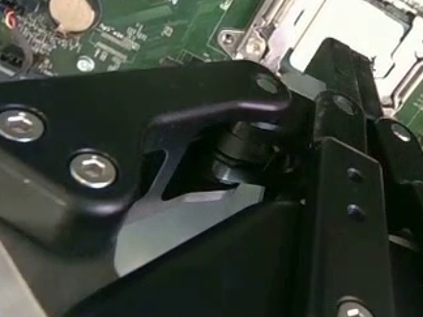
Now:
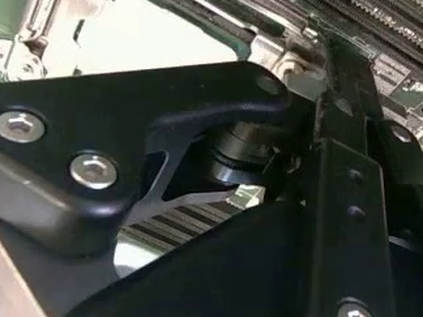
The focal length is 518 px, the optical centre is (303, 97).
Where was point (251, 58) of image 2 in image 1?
[411, 31]
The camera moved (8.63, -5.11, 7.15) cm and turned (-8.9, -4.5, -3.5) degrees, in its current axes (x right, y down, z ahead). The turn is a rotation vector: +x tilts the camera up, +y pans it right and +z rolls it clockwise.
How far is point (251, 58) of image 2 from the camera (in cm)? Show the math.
In image 1: (411, 31)
Lens distortion: small
Corrected for the turn = (411, 31) rotated by (8.9, 4.5, 3.5) degrees = (465, -47)
Shift in x = 465 − 251 = 214 px
Pixels from centre = 465 − 303 = 162 px
Depth = (focal length × move right − pixels from centre × move ahead) / shift = (518 × 8.63 − 162 × 7.15) / 214 = (4470.34 − 1158.3) / 214 = 3312.04 / 214 = 15.5 cm
